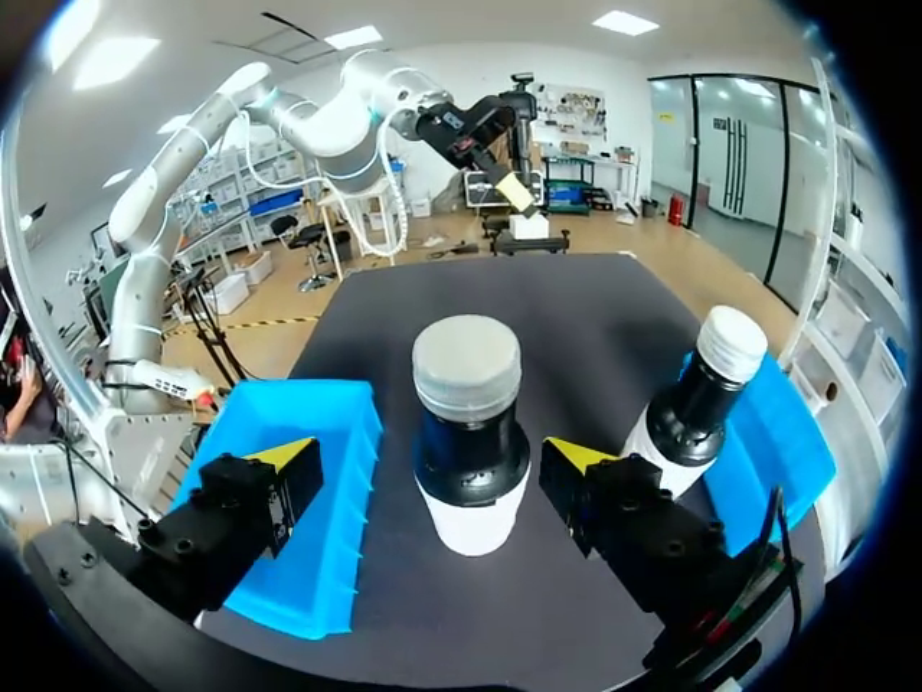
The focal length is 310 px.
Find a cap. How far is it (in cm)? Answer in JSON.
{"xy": [466, 353], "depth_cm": 10.6}
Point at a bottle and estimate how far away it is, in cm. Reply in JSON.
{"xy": [677, 433], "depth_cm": 12.5}
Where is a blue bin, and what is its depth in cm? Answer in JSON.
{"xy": [251, 418], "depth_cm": 29.5}
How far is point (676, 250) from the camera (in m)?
2.490
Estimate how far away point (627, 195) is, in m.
3.693
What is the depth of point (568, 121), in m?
3.295
